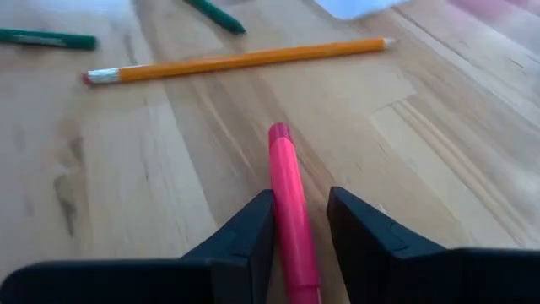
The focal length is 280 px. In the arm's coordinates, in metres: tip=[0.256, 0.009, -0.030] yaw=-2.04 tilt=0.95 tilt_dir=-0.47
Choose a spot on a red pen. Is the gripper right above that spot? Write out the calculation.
Red pen: pixel (288, 181)
Spot straight below the gripper: (301, 200)
Error right in the image ~ -0.005 m
Error up in the image ~ 0.002 m
Image right, in the arm's axes = (cos(yaw), sin(yaw)) = (cos(-2.04), sin(-2.04)) = (-0.452, -0.892)
Image up, in the arm's axes = (-sin(yaw), cos(yaw)) = (0.892, -0.452)
Move = error right * image right + error up * image up = -0.005 * (-0.452, -0.892) + 0.002 * (0.892, -0.452) = (0.004, 0.004) m
New position = tip + move = (0.256, 0.009) + (0.004, 0.004) = (0.260, 0.013) m
Distance to move = sqrt(0.004**2 + 0.004**2) = 0.006 m
Lined up (within 0.02 m)? 0.006 < 0.02, so yes
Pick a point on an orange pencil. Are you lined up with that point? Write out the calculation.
Orange pencil: pixel (237, 61)
Spot straight below the gripper: (301, 200)
Error right in the image ~ -0.031 m
Error up in the image ~ 0.072 m
Image right, in the arm's axes = (cos(yaw), sin(yaw)) = (cos(-2.04), sin(-2.04)) = (-0.452, -0.892)
Image up, in the arm's axes = (-sin(yaw), cos(yaw)) = (0.892, -0.452)
Move = error right * image right + error up * image up = -0.031 * (-0.452, -0.892) + 0.072 * (0.892, -0.452) = (0.078, -0.005) m
New position = tip + move = (0.256, 0.009) + (0.078, -0.005) = (0.334, 0.004) m
Distance to move = sqrt(0.078**2 + (-0.005)**2) = 0.078 m
Lined up (within 0.02 m)? 0.078 >= 0.02, so no
